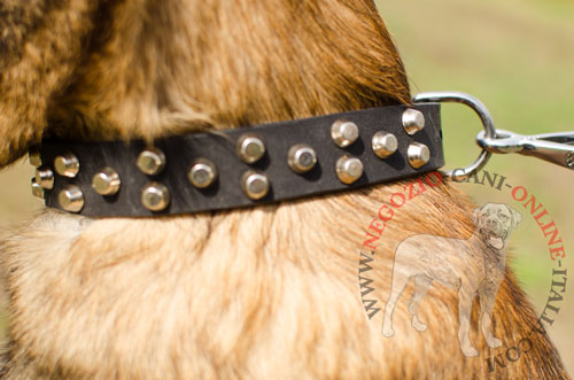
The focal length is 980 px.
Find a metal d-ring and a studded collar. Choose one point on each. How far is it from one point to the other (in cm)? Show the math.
Metal d-ring: pixel (482, 118), depth ~ 56.6 cm
Studded collar: pixel (240, 162), depth ~ 47.8 cm
Offset across the image ~ 13.9 cm
Depth offset = 56.6 - 47.8 = 8.8 cm
Distance = sqrt(offset across the image**2 + depth offset**2) = sqrt(13.9**2 + 8.8**2) = 16.5 cm
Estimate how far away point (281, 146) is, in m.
0.480
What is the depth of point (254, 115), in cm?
48.2
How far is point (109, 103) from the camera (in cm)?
48.2
